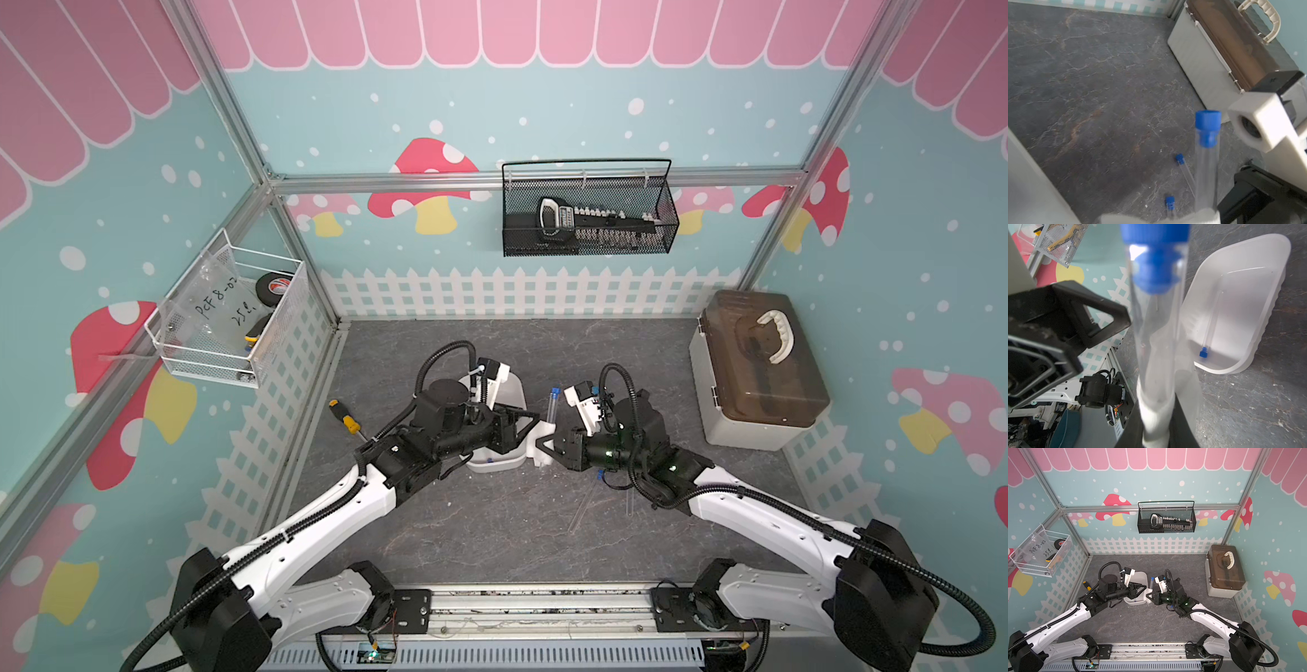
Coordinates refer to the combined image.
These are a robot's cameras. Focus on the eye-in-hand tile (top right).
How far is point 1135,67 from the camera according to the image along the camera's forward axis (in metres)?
0.53

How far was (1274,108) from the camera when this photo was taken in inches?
4.41

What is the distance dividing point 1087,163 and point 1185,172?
192 mm

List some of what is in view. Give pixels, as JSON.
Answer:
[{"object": "upright test tube", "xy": [1206, 176]}]

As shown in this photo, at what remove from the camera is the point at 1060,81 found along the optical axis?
0.41 m

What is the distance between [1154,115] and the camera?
470 millimetres

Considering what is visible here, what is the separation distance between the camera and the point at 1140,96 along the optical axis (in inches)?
18.97

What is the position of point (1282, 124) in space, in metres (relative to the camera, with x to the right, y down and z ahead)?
(0.076, 0.007, 0.113)

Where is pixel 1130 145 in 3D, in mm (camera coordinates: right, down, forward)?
(-50, 61, 396)

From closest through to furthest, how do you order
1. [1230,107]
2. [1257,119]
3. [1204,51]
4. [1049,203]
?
1. [1257,119]
2. [1230,107]
3. [1049,203]
4. [1204,51]

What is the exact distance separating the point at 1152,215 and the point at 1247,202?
0.749 ft

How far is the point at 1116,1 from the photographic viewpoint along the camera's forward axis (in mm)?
654

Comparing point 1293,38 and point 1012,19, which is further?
point 1293,38

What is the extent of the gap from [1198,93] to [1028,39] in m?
0.41

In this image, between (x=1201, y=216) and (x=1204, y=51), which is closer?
(x=1201, y=216)

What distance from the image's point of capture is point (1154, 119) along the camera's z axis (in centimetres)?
46.1

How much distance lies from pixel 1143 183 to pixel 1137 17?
1.657ft

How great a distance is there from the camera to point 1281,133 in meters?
0.11
